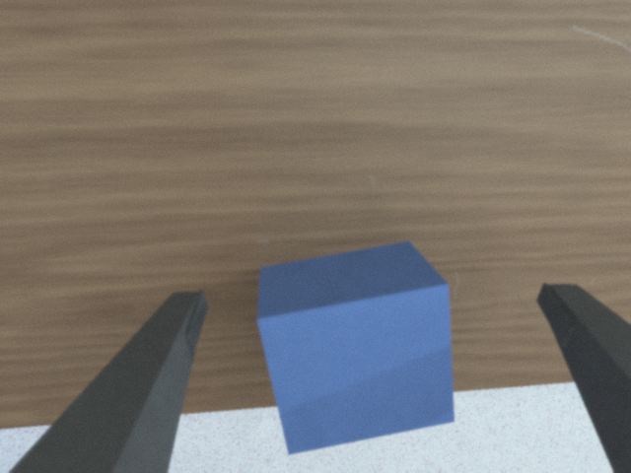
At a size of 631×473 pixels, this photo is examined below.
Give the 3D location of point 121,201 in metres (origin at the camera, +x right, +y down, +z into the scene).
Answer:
(-0.052, -0.009, 0.111)

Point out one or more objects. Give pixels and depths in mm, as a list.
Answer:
- block (357, 345): 99 mm

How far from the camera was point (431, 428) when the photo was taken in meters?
1.099

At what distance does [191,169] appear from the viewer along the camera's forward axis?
4.33 inches

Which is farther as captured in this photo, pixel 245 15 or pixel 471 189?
pixel 471 189

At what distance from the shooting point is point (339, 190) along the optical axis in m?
0.116

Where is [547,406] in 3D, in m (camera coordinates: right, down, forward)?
(0.626, 0.459, 1.115)

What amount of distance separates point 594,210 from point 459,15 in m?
0.072

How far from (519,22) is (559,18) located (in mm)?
11

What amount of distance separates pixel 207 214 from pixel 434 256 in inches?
2.68

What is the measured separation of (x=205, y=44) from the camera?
101 mm

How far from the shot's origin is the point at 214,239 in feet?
0.384

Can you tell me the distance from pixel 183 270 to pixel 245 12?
7.0 cm

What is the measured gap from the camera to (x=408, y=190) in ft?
0.387

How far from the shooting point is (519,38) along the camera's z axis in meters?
0.107

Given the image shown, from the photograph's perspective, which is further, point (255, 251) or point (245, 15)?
point (255, 251)

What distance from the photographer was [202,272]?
0.120 meters
